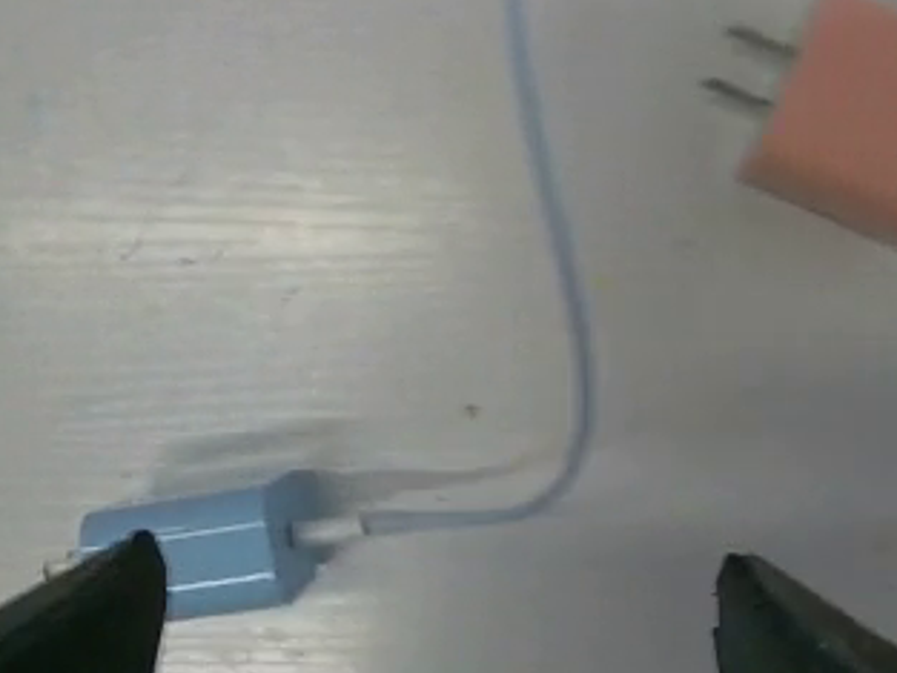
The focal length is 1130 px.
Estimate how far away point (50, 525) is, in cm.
28.5
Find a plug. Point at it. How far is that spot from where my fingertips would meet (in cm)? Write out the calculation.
Where the fingertips would meet: pixel (438, 573), depth ≈ 14.9 cm
Plug: pixel (884, 110), depth ≈ 23.9 cm
Ahead = object depth - fingertip depth = 23.9 - 14.9 = 9.0 cm
Right of the fingertips ≈ 9.2 cm
Down from the fingertips ≈ -8.8 cm
Total distance = √(ahead² + right² + down²) = √(9.0² + 9.2² + (-8.8)²) = 15.6 cm
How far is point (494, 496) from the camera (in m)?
0.278
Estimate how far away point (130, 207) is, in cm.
27.6
